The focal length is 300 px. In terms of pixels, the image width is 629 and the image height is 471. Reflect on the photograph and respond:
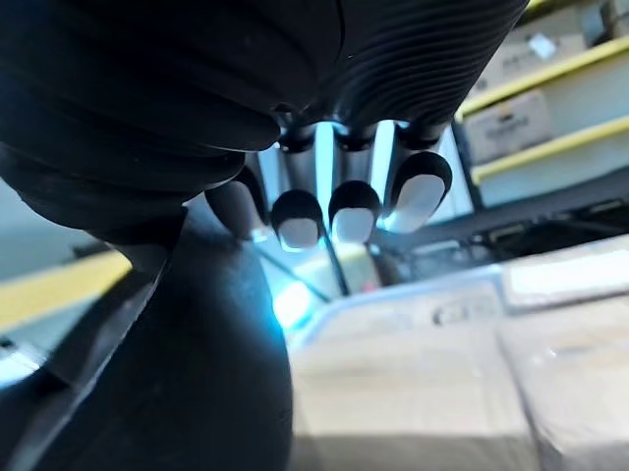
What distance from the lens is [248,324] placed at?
80 millimetres

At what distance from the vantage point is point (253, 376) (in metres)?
0.076

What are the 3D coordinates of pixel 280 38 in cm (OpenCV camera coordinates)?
(-0.5, -3.4, 4.8)

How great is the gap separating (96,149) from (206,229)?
0.037 meters

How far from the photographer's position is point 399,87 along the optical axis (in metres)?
0.068

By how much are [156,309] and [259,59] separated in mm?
51

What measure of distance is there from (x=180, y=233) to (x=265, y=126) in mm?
36

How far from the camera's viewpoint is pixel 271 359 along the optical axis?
0.084 m

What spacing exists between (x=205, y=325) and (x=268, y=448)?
0.124 ft

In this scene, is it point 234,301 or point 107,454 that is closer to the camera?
point 107,454

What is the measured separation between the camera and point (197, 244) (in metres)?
0.079

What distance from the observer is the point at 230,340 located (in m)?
0.073

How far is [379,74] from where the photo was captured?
0.064m

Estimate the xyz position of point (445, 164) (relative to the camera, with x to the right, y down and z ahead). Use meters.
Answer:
(0.043, -0.027, 0.096)

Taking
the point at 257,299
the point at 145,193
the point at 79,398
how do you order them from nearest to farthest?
the point at 79,398 < the point at 145,193 < the point at 257,299

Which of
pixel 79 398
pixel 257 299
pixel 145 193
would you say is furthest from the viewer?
pixel 257 299

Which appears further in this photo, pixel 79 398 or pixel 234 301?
pixel 234 301

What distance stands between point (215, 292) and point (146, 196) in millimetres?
28

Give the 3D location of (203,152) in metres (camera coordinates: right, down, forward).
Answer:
(-0.023, -0.020, 0.062)

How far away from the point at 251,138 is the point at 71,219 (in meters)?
0.046

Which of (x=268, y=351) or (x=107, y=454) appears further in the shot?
(x=268, y=351)

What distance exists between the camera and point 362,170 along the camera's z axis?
0.106m

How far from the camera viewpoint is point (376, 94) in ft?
0.230
